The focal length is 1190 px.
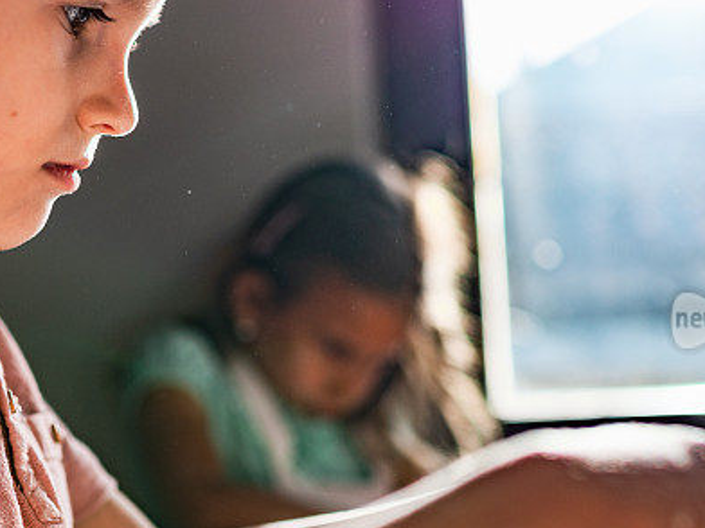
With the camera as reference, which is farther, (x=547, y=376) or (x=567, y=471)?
(x=547, y=376)

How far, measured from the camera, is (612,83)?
1637 millimetres

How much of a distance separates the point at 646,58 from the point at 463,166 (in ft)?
0.93

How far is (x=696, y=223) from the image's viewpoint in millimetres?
1589

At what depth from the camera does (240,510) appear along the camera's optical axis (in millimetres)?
1518

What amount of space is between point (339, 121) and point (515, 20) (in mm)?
272

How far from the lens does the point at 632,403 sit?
1570 millimetres

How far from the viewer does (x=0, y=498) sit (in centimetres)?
50

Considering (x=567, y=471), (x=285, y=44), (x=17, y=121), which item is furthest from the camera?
(x=285, y=44)

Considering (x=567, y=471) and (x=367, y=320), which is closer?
(x=567, y=471)

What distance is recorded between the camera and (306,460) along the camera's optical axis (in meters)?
1.67

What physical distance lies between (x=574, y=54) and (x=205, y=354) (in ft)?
2.12

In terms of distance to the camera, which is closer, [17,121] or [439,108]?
[17,121]

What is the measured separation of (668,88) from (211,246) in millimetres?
651

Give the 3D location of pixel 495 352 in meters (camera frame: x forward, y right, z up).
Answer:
(1.66, 0.20, -0.12)

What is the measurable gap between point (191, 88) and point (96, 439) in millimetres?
495

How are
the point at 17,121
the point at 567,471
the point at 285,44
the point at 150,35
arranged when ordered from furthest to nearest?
1. the point at 285,44
2. the point at 150,35
3. the point at 17,121
4. the point at 567,471

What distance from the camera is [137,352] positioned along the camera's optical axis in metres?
1.52

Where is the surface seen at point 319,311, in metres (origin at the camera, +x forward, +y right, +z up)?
(1.62, -0.05, -0.07)

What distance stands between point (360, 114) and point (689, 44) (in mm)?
450

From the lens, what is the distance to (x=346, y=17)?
162 centimetres

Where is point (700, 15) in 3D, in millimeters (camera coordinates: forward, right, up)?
(1594, 461, 329)

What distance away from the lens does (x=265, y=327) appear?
1630 mm
